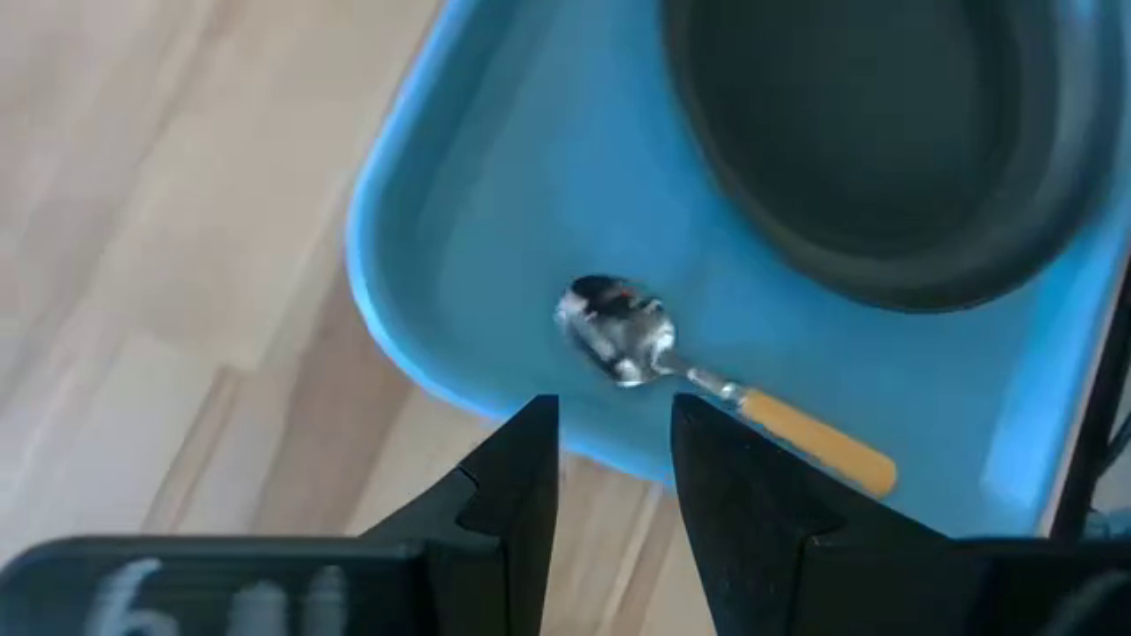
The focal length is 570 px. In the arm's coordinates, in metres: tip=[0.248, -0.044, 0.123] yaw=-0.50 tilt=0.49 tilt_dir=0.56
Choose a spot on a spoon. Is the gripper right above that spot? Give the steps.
Spoon: at (610, 317)
Spot straight below the gripper: (513, 391)
Gap right in the image ≈ 0.037 m
Gap up in the image ≈ 0.030 m
Image right, in the arm's axes = (cos(yaw), sin(yaw)) = (cos(-0.50), sin(-0.50)) = (0.878, -0.479)
Image up, in the arm's axes = (-sin(yaw), cos(yaw)) = (0.479, 0.878)
Move = gap right × image right + gap up × image up = 0.037 × (0.878, -0.479) + 0.030 × (0.479, 0.878) = (0.047, 0.009) m
New position = tip + move = (0.248, -0.044) + (0.047, 0.009) = (0.295, -0.035) m
Distance to move = √(0.047² + 0.009²) = 0.048 m
Lined up (within 0.02 m)? 0.048 ≥ 0.02, so no
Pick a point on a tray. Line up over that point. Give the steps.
Tray: at (536, 184)
Spot straight below the gripper: (513, 391)
Gap right in the image ≈ 0.008 m
Gap up in the image ≈ 0.089 m
Image right, in the arm's axes = (cos(yaw), sin(yaw)) = (cos(-0.50), sin(-0.50)) = (0.878, -0.479)
Image up, in the arm's axes = (-sin(yaw), cos(yaw)) = (0.479, 0.878)
Move = gap right × image right + gap up × image up = 0.008 × (0.878, -0.479) + 0.089 × (0.479, 0.878) = (0.050, 0.074) m
New position = tip + move = (0.248, -0.044) + (0.050, 0.074) = (0.298, 0.030) m
Distance to move = √(0.050² + 0.074²) = 0.089 m
Lined up to begin with (within 0.02 m)? 0.089 ≥ 0.02, so no
